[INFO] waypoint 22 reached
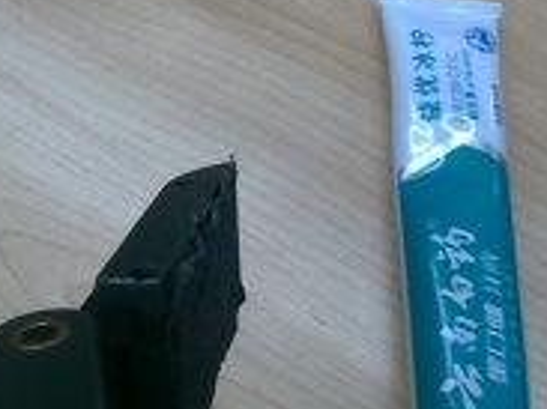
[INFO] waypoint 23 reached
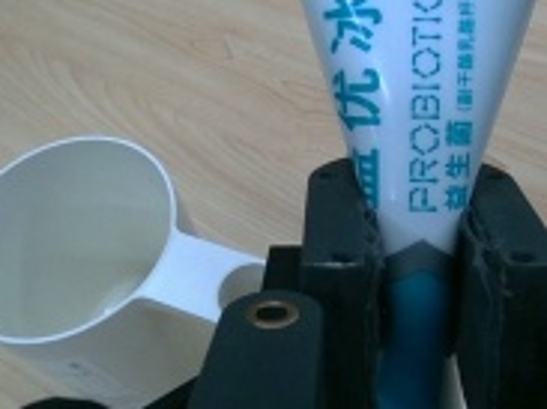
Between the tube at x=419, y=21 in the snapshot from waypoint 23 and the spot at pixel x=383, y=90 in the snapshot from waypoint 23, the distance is 0.9 cm.
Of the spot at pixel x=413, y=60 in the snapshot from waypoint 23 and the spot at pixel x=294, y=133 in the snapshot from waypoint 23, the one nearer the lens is the spot at pixel x=413, y=60 in the snapshot from waypoint 23.
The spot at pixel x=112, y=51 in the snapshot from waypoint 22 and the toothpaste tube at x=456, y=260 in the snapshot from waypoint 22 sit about 13.8 cm from each other.
